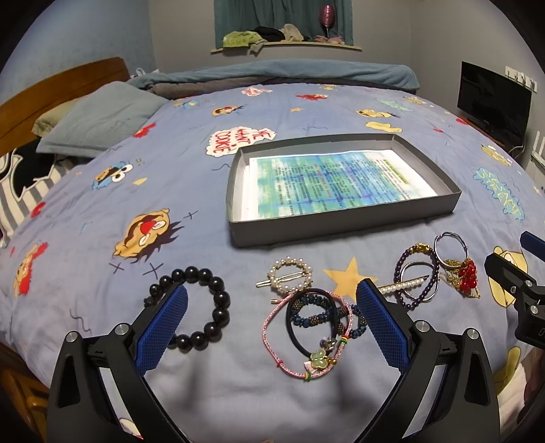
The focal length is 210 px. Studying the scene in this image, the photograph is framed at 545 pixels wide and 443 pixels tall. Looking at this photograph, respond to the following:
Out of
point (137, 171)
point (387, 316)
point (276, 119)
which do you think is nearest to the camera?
point (387, 316)

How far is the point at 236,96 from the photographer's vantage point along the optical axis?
776 mm

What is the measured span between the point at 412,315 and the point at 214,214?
0.817 feet

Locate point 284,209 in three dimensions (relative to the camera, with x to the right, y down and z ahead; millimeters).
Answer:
(15, -18, 252)

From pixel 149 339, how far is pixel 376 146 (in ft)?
1.35

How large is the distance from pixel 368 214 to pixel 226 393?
208 millimetres

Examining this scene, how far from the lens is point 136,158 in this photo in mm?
418

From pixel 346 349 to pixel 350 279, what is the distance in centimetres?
6.5

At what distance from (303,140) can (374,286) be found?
0.962 ft

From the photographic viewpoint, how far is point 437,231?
194 millimetres

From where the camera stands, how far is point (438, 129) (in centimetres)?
45.1

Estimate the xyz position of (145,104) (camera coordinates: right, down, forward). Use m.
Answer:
(-0.630, -0.599, 0.775)

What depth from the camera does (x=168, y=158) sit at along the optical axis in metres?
0.40

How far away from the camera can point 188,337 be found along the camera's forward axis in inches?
5.84

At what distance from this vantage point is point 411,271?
17.6cm

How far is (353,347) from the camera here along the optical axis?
14.1 centimetres

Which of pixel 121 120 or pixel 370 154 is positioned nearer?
pixel 370 154

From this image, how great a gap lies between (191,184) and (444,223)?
37.1cm

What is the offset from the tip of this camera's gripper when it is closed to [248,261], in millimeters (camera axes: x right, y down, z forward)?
(-23, 1, 72)

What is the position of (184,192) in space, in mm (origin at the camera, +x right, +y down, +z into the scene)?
(-136, -50, 303)

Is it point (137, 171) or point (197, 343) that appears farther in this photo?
point (137, 171)

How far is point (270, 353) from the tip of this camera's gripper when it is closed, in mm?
68

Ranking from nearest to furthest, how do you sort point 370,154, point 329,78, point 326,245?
point 326,245, point 370,154, point 329,78

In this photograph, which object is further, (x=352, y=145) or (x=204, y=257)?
(x=352, y=145)

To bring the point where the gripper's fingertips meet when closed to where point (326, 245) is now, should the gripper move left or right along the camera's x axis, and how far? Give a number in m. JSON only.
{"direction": "right", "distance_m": 0.055}

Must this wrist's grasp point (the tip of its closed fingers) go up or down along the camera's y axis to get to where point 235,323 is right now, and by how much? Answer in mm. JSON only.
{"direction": "down", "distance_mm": 48}

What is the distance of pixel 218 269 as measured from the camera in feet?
0.65
